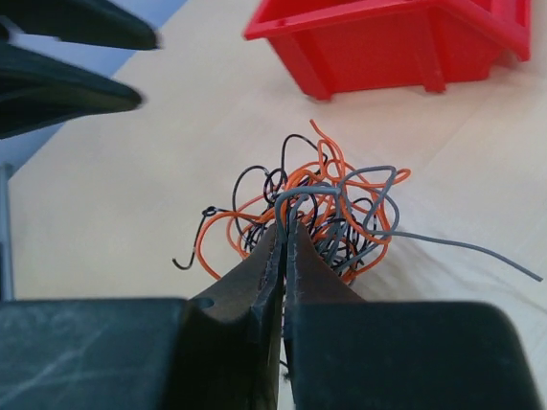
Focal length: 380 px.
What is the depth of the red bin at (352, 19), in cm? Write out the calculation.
Real size ≈ 17.8 cm
Opposite edges: (248, 24), (529, 24)
Size in pixels = 529 - 248 = 281 px
Depth = focal length × real size / size in pixels = 380 × 17.8 / 281 = 24.1 cm
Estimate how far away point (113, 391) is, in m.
0.03
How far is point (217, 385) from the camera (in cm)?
4.5
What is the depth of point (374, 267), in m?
0.22
